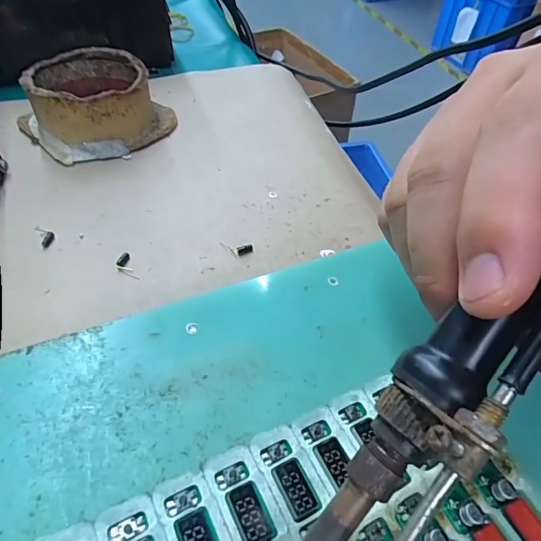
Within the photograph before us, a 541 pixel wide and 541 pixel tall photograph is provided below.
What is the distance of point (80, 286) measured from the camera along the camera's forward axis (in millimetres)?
226

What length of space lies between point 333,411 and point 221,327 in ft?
0.179

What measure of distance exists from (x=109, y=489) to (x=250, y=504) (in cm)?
4.3

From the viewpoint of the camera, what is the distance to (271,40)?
4.541ft

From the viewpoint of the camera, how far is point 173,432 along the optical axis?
139 mm

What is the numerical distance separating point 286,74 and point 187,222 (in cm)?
22.5

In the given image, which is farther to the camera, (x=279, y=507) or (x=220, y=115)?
(x=220, y=115)

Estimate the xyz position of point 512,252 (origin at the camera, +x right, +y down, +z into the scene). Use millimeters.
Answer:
(53, -4, 91)

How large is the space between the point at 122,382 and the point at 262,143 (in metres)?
0.218

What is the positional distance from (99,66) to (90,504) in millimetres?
324

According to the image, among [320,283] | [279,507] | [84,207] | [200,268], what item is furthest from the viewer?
[84,207]

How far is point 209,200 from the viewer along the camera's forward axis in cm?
27.4

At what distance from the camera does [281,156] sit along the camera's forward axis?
0.302m

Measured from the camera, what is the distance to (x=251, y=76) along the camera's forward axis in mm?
380

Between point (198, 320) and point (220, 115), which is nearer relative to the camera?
point (198, 320)

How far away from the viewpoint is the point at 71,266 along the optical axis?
234 mm

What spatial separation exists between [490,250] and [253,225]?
177 mm

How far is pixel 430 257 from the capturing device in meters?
0.119

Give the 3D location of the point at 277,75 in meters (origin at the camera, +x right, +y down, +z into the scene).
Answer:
(0.007, -0.187, 0.396)

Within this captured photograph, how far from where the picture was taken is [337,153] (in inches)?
12.55

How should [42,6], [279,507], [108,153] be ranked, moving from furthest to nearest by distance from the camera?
[42,6] → [108,153] → [279,507]

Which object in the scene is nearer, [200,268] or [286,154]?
[200,268]

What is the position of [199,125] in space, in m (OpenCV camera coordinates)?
(-0.056, -0.115, 0.329)
